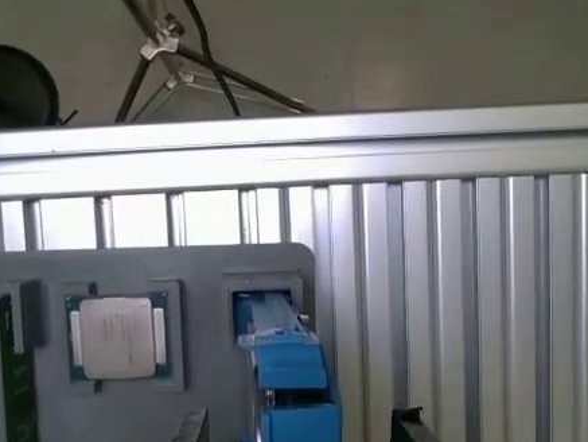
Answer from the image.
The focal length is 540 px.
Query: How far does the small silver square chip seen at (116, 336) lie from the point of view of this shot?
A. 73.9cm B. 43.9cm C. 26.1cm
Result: C
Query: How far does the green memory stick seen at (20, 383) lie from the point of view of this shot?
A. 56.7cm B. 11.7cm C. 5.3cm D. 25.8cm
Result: D
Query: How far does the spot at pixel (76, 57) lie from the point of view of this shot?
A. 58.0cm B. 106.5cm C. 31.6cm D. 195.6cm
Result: B
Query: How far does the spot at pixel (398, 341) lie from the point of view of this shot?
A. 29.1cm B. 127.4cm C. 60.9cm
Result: A
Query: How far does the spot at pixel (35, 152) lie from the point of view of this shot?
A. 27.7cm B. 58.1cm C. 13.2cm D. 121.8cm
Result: A
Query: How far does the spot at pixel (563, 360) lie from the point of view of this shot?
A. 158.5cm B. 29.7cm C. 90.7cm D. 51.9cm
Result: B
